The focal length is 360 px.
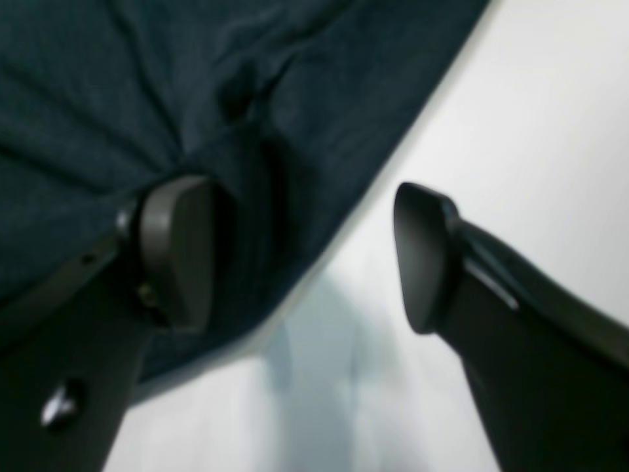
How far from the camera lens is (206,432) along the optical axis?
0.394 feet

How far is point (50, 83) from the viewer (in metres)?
0.146

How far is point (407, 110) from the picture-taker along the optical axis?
0.490 ft

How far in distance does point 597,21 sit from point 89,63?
0.743ft

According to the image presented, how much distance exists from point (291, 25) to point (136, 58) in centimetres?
6.7

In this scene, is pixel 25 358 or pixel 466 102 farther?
pixel 466 102

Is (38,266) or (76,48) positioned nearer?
(38,266)

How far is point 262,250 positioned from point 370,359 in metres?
0.055

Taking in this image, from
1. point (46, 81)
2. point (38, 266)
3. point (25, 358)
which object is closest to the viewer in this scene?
point (25, 358)

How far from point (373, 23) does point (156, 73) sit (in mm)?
95

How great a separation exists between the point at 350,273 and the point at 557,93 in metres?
0.120

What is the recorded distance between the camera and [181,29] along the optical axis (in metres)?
0.153

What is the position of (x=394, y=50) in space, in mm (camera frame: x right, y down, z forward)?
(34, -79, 155)

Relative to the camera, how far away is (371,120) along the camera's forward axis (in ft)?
0.482

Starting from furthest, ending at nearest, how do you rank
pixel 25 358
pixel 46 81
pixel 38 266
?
pixel 46 81 > pixel 38 266 > pixel 25 358

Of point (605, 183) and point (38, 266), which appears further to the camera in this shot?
point (605, 183)

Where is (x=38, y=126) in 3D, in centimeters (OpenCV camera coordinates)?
(-11.2, -4.4, 14.2)

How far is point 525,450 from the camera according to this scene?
0.223 ft

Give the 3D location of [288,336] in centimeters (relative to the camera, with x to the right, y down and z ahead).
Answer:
(-0.9, 3.6, 12.9)

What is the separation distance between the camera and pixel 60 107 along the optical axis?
144mm

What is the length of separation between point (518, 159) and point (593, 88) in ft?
0.167

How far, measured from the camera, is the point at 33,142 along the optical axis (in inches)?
5.51

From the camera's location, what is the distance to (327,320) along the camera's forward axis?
13.1 cm
